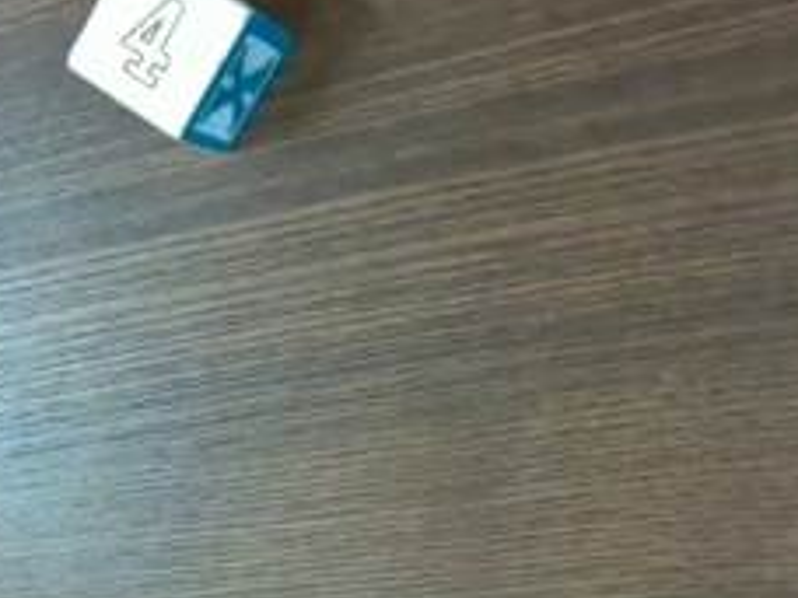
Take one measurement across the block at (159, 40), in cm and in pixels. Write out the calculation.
Actual span ≈ 3.9 cm
Edge pixels: (98, 4), (261, 100)
Apparent span = √((261 − 98)² + (100 − 4)²) = 189 px
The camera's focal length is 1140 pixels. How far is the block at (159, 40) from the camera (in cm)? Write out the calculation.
Depth = focal length × actual span / apparent span = 1140 × 3.9 / 189 = 23.5 cm
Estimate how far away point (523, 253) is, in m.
0.241
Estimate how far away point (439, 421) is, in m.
0.249
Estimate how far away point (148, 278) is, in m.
0.267
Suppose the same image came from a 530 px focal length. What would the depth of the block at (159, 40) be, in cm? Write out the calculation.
Depth = focal length × actual span / apparent span = 530 × 3.9 / 189 = 10.9 cm
